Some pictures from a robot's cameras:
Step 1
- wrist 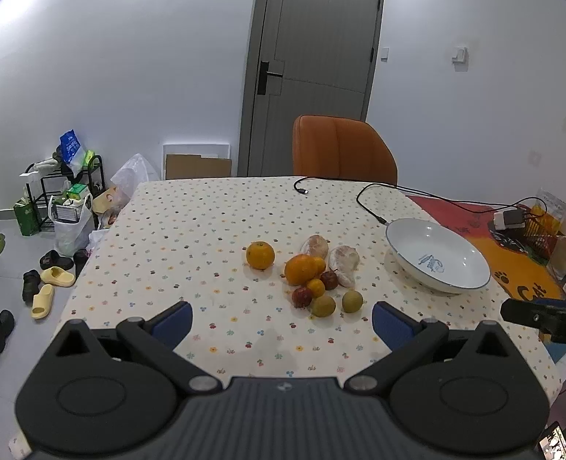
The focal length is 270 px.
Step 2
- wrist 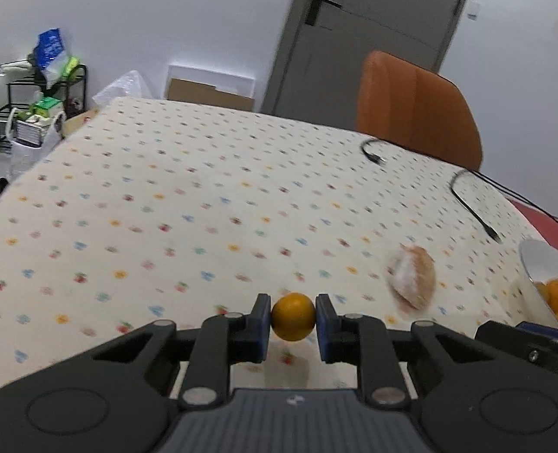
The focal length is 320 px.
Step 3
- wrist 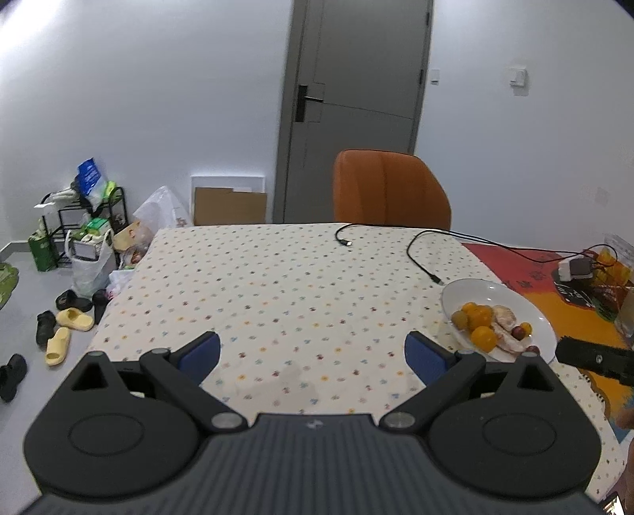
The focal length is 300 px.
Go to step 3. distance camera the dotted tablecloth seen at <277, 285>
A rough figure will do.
18 in

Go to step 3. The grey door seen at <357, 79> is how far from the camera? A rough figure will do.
60 in

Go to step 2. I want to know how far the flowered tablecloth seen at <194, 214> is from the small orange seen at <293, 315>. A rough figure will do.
6 in

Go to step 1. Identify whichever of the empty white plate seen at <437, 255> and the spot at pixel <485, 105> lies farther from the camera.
the spot at pixel <485, 105>

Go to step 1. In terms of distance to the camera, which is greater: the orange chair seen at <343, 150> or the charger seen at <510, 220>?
the orange chair

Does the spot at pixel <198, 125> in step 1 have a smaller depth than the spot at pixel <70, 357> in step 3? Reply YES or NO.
NO

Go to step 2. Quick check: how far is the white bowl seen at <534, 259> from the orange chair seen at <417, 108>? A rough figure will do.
20 in

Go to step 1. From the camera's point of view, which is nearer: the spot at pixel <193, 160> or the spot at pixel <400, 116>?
the spot at pixel <400, 116>

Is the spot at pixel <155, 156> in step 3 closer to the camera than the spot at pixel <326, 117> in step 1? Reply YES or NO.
NO

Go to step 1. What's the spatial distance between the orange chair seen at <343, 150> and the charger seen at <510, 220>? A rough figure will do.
24 in

